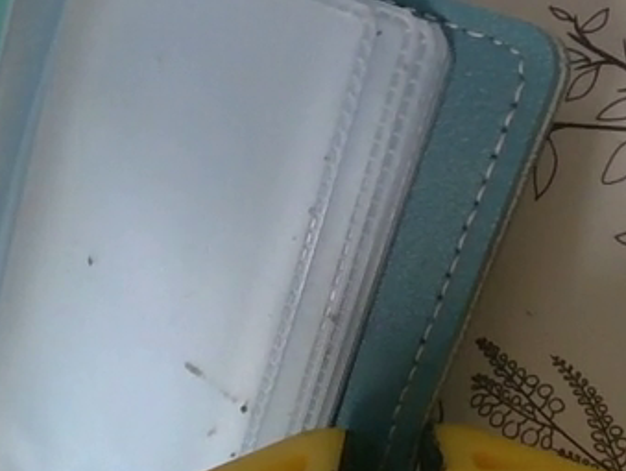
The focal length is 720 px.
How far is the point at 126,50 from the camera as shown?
0.10 m

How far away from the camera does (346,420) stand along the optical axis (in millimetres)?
95

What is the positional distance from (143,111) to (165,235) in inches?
0.68

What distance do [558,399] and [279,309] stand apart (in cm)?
3.8

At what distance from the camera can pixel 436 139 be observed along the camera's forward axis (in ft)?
0.27

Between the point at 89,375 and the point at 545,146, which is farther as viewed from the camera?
the point at 89,375

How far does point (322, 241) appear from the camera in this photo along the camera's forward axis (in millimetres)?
89

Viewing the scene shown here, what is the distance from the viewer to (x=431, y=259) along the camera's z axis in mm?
86

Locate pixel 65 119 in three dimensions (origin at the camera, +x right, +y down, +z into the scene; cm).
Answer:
(-3.6, -1.7, 10.9)

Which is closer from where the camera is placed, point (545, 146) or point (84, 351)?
point (545, 146)

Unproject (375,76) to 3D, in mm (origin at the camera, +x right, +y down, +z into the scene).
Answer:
(7, -18, 82)

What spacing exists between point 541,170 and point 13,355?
8.7cm

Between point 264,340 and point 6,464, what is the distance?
59 mm

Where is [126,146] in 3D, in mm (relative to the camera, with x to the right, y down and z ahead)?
(-26, -13, 103)

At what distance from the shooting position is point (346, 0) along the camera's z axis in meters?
0.08

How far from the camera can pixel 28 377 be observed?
12.0cm

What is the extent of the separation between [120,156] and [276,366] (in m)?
0.04

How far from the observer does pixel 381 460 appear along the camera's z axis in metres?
0.10

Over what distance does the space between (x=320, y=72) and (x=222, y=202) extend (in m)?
0.02

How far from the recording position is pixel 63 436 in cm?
11.7

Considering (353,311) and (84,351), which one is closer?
(353,311)
